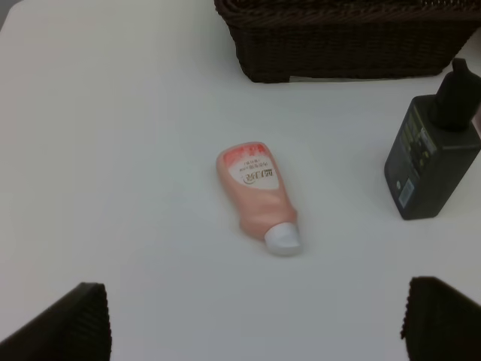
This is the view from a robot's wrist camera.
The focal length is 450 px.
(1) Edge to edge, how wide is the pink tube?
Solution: 0.048 m
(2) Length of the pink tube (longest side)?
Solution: 0.115 m
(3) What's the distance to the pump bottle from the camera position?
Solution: 0.353 m
